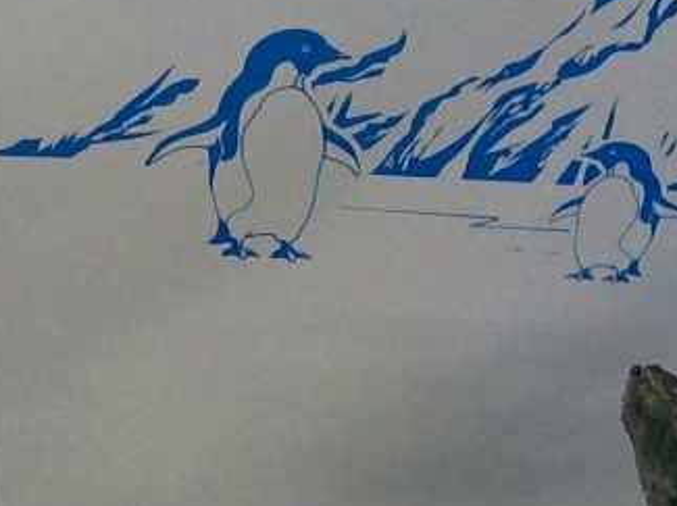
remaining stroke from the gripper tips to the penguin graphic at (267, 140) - 0.290 metres
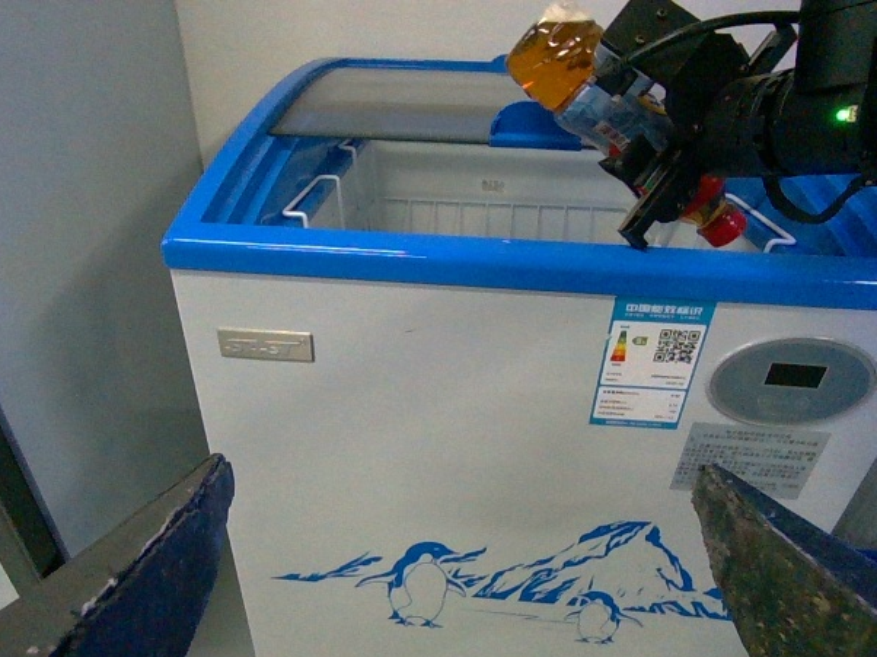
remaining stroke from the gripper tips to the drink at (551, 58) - 0.310 metres
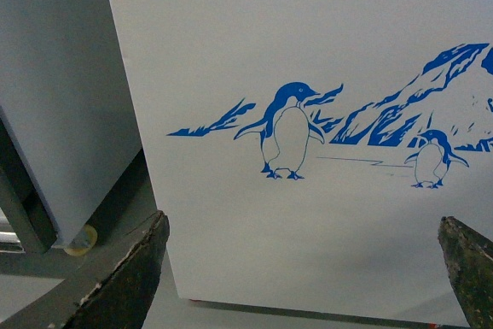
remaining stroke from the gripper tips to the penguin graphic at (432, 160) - 0.247 metres
